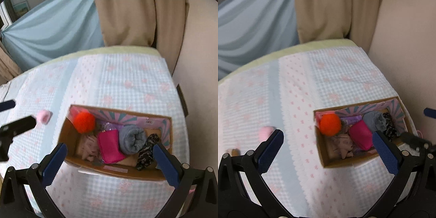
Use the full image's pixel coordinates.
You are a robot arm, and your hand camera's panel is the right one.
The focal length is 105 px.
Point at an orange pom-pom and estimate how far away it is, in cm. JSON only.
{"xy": [330, 124], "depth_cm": 28.9}
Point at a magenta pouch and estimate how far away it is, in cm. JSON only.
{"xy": [360, 134], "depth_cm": 30.1}
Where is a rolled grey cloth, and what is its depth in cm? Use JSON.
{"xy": [374, 121], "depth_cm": 30.3}
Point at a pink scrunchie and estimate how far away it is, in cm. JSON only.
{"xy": [265, 133], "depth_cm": 31.2}
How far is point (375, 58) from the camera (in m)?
0.647
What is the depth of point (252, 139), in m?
0.313
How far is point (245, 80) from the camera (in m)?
0.446
